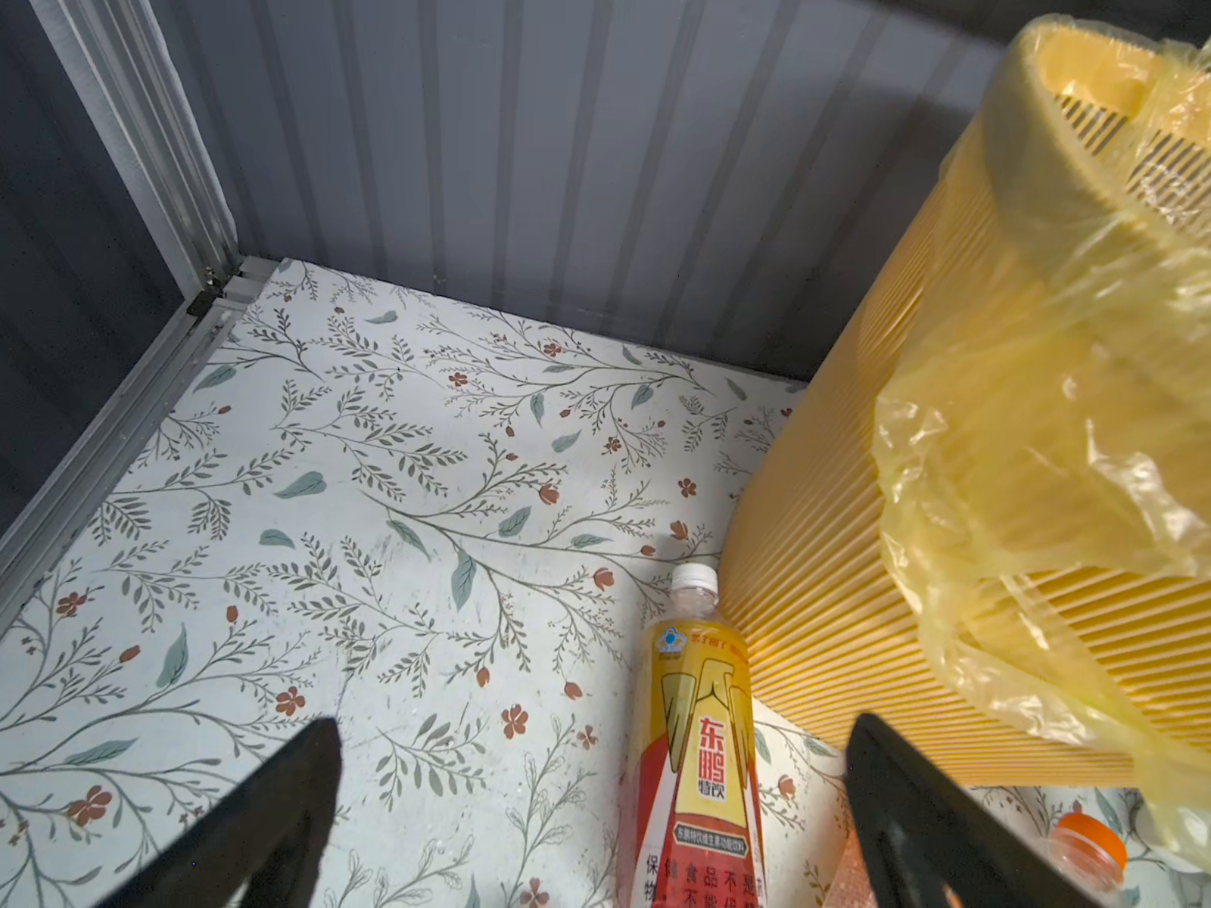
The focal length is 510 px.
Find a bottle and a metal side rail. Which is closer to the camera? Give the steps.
Bottle: pixel (689, 783), depth ≈ 25.3 cm
Metal side rail: pixel (12, 572), depth ≈ 33.0 cm
Compare the depths: 25.3 < 33.0
Answer: bottle
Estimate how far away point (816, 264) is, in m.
0.451
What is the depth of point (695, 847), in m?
0.238
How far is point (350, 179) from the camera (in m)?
0.430
